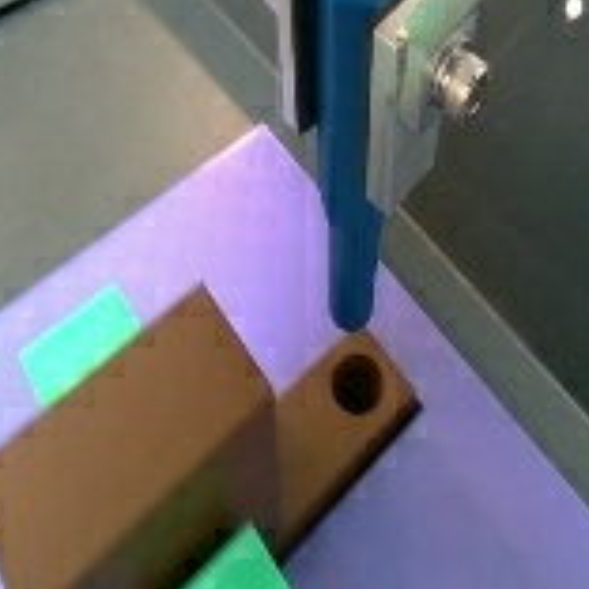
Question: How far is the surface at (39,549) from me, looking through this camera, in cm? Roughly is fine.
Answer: Approximately 12 centimetres.

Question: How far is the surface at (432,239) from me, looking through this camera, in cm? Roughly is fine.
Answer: Approximately 32 centimetres.

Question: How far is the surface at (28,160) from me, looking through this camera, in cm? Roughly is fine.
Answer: Approximately 35 centimetres.

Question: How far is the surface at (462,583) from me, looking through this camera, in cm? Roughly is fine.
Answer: Approximately 19 centimetres.

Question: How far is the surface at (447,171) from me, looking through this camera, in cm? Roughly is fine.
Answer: Approximately 30 centimetres.

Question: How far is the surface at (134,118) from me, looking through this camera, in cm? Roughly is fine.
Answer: Approximately 37 centimetres.

